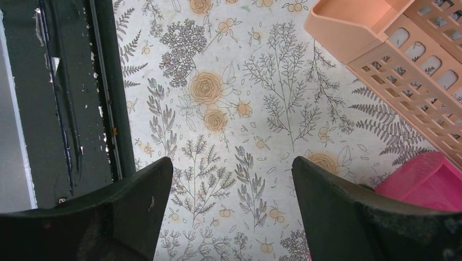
How far is the peach file rack located at (387, 62) from me, looking through this camera? Answer in inches. About 8.3 inches.
Quick one: lateral offset from the jaws to the peach file rack located at (387, 62)? Answer in inches. Right by 5.5 inches.
Determine the axial distance between the fingertips and the pink container located at (425, 171). Answer in inches. About 1.5 inches.
Is the pink container located at (425, 171) leftward or rightward of the gripper? Right.
